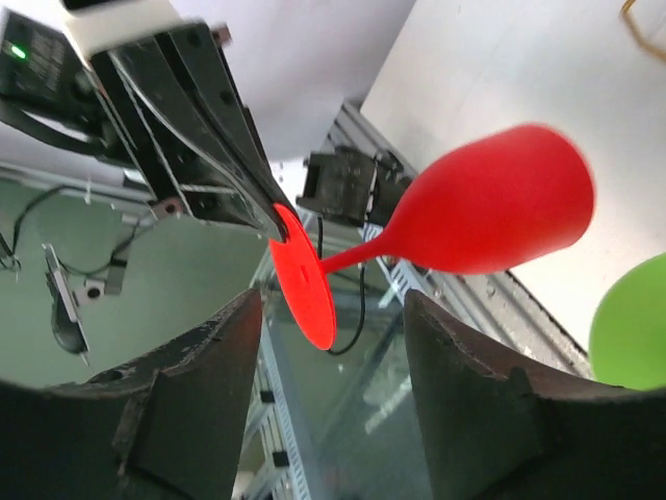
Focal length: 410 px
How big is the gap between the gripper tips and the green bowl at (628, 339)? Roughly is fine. 13 centimeters
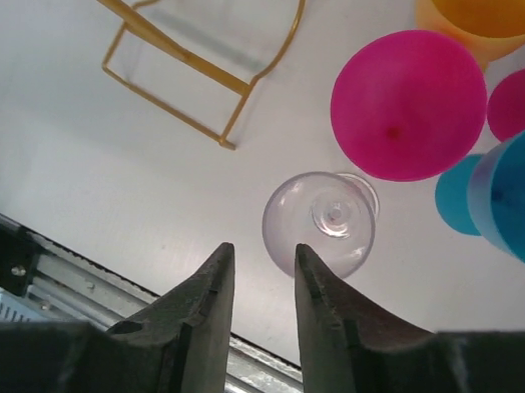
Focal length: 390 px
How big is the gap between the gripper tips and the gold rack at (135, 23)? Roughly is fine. 23 centimeters
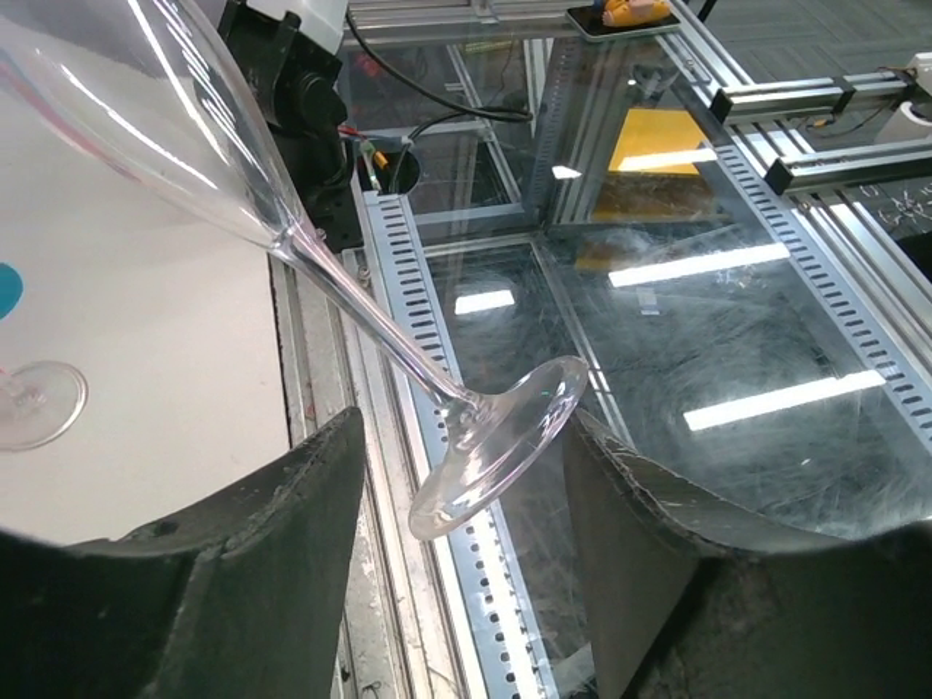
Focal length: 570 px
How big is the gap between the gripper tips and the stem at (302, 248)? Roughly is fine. 6 centimeters
